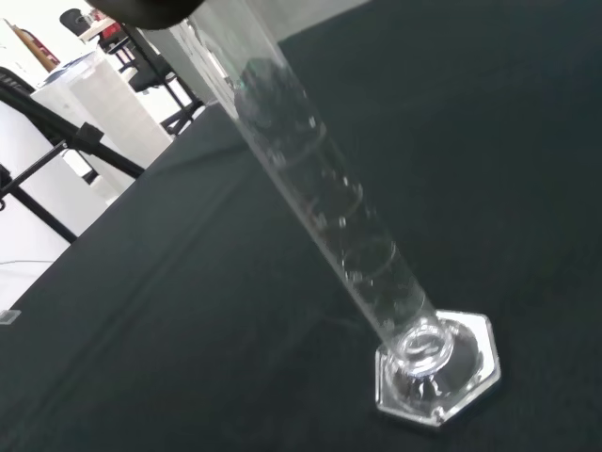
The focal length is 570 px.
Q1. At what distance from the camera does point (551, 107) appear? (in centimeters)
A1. 38.4 cm

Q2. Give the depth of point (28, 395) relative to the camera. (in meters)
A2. 0.465 m

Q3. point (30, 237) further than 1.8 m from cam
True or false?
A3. True

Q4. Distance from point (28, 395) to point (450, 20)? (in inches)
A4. 21.1 in

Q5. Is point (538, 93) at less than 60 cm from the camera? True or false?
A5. True

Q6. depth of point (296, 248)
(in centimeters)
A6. 41.9 cm

